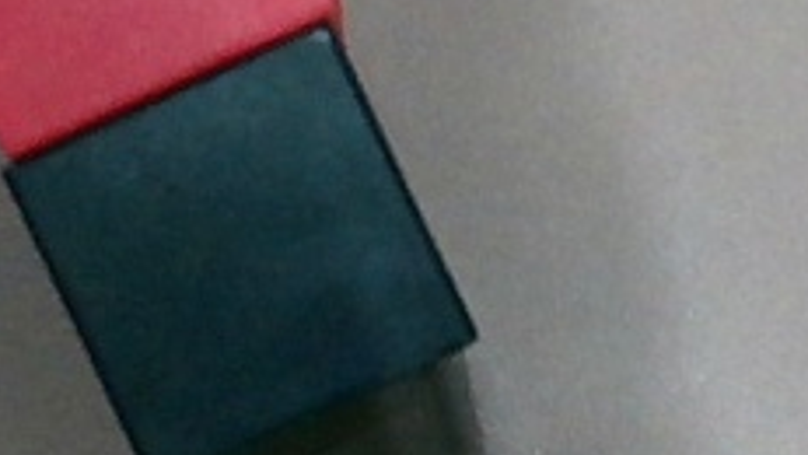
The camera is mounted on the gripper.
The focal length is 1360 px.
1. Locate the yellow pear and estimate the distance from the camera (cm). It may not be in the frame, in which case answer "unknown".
unknown
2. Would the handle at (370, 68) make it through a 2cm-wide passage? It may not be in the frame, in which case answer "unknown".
unknown
